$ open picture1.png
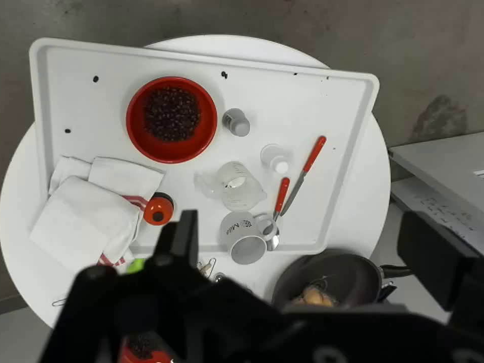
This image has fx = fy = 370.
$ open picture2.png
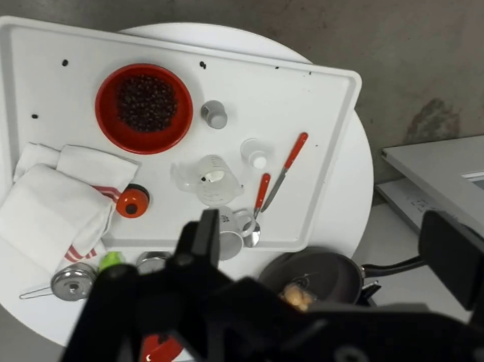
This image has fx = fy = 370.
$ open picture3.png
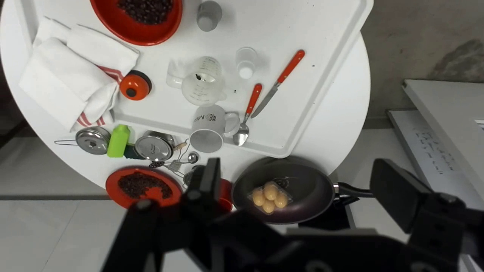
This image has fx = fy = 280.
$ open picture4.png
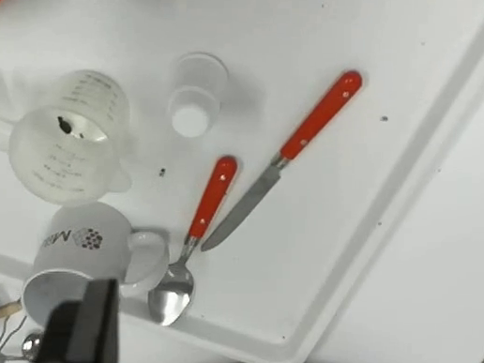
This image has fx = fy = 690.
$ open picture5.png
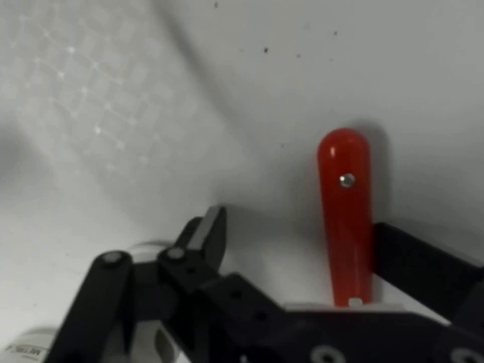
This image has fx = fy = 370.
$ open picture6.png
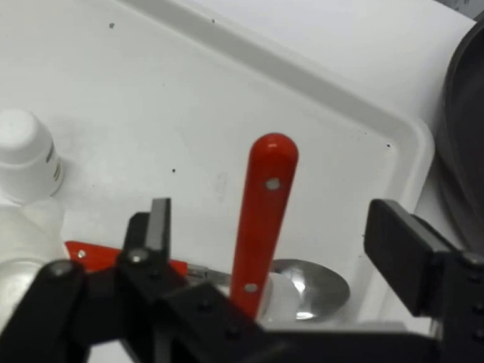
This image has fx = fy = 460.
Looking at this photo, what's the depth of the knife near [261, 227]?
178 millimetres
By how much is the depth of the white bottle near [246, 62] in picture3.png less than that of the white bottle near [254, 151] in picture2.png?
193 millimetres
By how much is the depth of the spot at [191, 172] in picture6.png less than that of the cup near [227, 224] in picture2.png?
459 millimetres
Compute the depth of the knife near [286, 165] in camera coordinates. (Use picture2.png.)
807 millimetres
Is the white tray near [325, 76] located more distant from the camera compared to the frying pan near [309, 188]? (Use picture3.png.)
no
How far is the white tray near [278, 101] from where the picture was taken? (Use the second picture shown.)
736 millimetres
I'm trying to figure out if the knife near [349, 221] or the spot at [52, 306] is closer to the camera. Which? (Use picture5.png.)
the knife near [349, 221]
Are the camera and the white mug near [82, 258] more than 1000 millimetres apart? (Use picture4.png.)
no
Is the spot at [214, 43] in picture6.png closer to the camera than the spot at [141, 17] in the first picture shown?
yes
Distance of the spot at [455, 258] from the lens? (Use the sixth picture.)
132 millimetres
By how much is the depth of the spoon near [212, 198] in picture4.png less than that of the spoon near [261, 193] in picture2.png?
224 millimetres
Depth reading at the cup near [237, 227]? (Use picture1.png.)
835 millimetres
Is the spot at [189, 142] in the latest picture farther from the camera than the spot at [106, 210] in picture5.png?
yes
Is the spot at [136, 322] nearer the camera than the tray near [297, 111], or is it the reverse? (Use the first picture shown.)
the spot at [136, 322]
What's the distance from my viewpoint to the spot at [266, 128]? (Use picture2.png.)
760 millimetres
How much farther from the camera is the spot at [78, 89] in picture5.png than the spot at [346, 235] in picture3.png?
54 millimetres
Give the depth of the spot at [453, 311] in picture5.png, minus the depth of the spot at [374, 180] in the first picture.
-813 millimetres
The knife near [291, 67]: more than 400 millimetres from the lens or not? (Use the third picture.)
yes
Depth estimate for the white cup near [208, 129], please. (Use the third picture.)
651 millimetres
